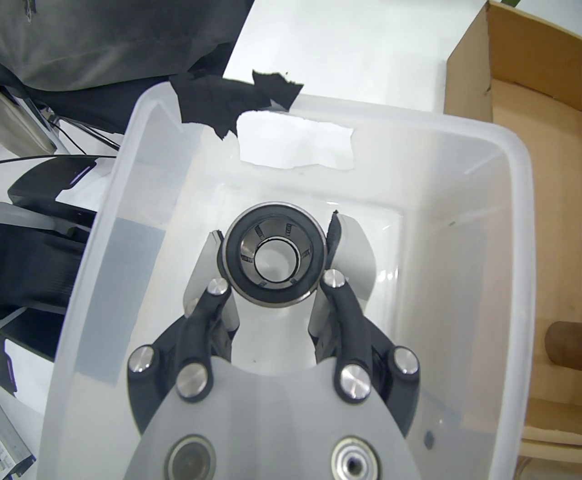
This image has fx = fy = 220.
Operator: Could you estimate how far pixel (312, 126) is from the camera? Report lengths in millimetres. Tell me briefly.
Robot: I'd say 116 millimeters.
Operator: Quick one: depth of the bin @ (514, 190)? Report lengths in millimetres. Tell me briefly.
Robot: 94 millimeters.
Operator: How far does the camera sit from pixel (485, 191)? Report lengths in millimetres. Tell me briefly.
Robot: Roughly 110 millimeters from the viewpoint.
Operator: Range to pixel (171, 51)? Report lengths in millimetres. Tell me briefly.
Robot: Roughly 334 millimeters from the viewpoint.
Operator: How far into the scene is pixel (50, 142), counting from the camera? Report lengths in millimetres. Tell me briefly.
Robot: I'd estimate 506 millimeters.
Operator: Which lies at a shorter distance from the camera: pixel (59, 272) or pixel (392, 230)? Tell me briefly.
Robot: Pixel (392, 230) sits closer.
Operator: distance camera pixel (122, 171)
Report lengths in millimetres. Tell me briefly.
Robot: About 106 millimeters from the camera.
